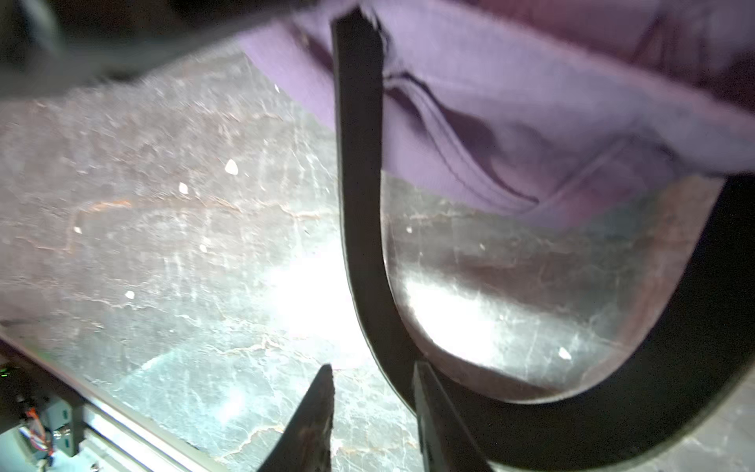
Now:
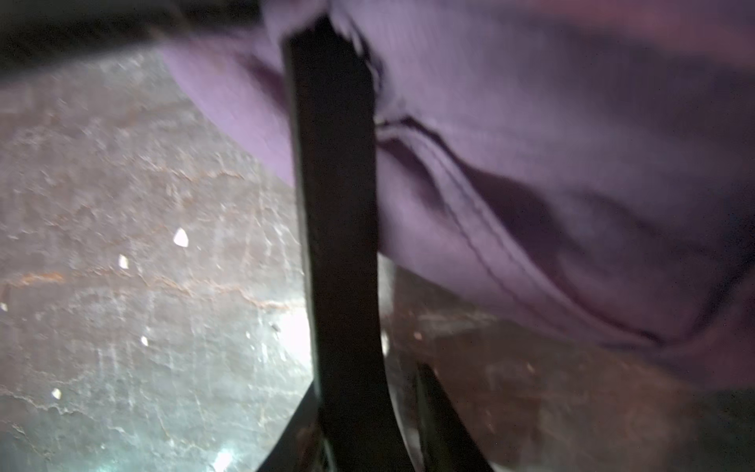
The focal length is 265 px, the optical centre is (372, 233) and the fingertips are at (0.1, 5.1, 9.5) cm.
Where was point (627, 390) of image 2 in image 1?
[540, 256]
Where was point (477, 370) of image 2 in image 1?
[448, 250]
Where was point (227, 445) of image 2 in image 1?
[271, 318]
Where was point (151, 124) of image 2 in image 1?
[203, 76]
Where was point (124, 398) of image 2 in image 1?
[188, 293]
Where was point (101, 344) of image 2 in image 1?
[167, 254]
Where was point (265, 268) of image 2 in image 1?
[299, 187]
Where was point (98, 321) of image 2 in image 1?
[163, 235]
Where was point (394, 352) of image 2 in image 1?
[392, 242]
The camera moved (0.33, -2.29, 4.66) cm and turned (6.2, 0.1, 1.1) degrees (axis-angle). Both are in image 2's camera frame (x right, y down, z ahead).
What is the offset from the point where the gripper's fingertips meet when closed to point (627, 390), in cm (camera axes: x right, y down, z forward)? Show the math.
Same point in image 1: (540, 256)
Lens distortion: small
Corrected for the turn = (540, 256) rotated by (-6.2, -0.1, -1.1) degrees = (543, 282)
Parallax in y = 282 - 390 = -108 px
Pixels from centre = 282 - 233 = 49 px
Depth = (focal length × move down - pixels from centre × move ahead) / parallax = (265 × (-2.29) - 49 × 4.66) / (-108) = (-606.85 - 228.34) / (-108) = -835.19 / (-108) = 7.7 cm
Right of the camera ≈ 7.5 cm
Down from the camera ≈ 4.3 cm
Offset = (right, down, depth) - fingertips = (7.5, 4.3, 7.7) - (0.1, 5.1, 9.5) = (7.4, -0.8, -1.8) cm
Between the fingers? no
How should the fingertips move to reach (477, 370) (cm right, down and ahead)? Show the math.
Same point in image 1: (448, 250)
Lens distortion: small, but non-square pixels can throw off triangulation
Estimated depth ≈ 9.7 cm
Right of the camera ≈ 3.8 cm
Down from the camera ≈ 4.7 cm
Offset = (right, down, depth) - fingertips = (3.8, 4.7, 9.7) - (0.1, 5.1, 9.5) = (3.7, -0.4, 0.2) cm
Between the fingers? maybe
